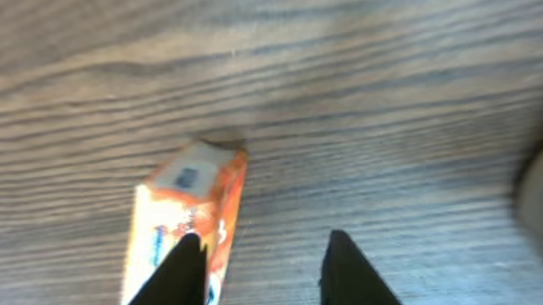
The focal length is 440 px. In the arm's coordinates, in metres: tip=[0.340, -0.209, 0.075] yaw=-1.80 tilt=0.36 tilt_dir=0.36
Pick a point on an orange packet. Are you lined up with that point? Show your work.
Orange packet: pixel (188, 195)
Where the gripper would land: (296, 155)
Gap right in the picture ~ -0.026 m
Gap up in the picture ~ 0.000 m
Picture right, in the arm's axes = (cos(yaw), sin(yaw)) = (cos(-1.80), sin(-1.80)) = (-0.227, -0.974)
Picture up, in the arm's axes = (-sin(yaw), cos(yaw)) = (0.974, -0.227)
Move = gap right * picture right + gap up * picture up = -0.026 * (-0.227, -0.974) + 0.000 * (0.974, -0.227) = (0.006, 0.025) m
New position = tip + move = (0.340, -0.209) + (0.006, 0.025) = (0.346, -0.184) m
Length of the move = sqrt(0.006**2 + 0.025**2) = 0.026 m
Lined up (within 0.02 m)? 0.026 >= 0.02, so no
